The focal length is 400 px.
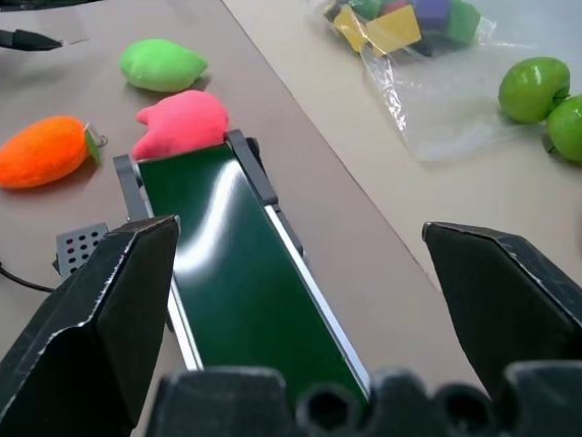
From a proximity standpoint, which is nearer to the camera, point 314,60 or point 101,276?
point 101,276

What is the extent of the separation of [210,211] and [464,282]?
0.230 meters

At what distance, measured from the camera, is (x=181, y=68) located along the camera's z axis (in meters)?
0.461

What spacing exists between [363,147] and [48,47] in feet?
1.294

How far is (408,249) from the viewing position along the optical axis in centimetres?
37.6

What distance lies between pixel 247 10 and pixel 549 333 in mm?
696

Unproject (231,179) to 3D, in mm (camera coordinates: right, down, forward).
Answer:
(-47, -31, 320)

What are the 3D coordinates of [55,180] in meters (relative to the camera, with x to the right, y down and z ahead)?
(-0.229, -0.037, 0.381)

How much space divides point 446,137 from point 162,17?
452 mm

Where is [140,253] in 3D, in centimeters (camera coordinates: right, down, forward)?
(-2.7, 0.6, 7.3)

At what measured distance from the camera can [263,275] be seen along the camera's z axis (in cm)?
26.3

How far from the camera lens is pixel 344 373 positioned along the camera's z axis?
226 millimetres

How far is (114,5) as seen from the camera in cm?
60.8

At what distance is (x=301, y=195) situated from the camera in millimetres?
406

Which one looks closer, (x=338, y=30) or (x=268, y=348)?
(x=268, y=348)

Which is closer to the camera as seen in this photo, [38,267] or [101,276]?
[101,276]

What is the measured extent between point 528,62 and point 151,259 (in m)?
0.543

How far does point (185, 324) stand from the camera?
236mm

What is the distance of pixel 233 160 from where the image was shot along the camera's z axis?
33.6 centimetres

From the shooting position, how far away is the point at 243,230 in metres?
0.286

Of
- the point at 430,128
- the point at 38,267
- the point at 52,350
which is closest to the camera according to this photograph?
the point at 52,350

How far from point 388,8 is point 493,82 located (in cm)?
17.6

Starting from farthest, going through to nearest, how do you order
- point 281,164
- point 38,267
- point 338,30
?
point 338,30
point 281,164
point 38,267
